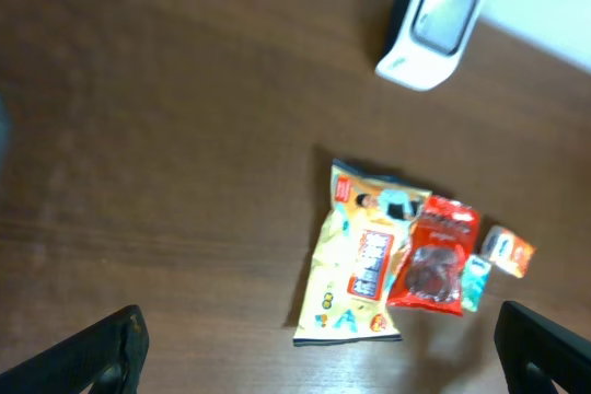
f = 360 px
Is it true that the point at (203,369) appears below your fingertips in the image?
Yes.
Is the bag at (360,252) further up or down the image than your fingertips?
The bag at (360,252) is further up in the image.
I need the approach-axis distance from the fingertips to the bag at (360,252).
Approx. 29 cm.
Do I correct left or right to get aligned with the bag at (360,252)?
The answer is right.
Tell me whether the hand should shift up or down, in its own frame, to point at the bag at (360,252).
It's down in the gripper's frame.
